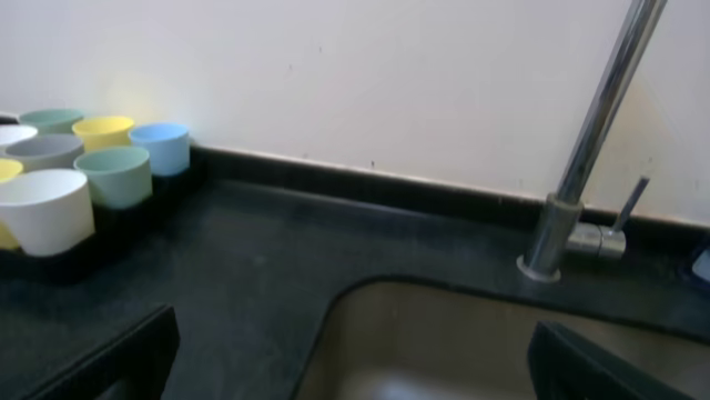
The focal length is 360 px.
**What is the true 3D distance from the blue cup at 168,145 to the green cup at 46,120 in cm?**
Straight line: 23.1 centimetres.

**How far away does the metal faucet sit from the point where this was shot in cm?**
Maybe 39.0 centimetres.

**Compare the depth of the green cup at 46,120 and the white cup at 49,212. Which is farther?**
Farther: the green cup

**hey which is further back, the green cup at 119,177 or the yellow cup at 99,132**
Probably the yellow cup.

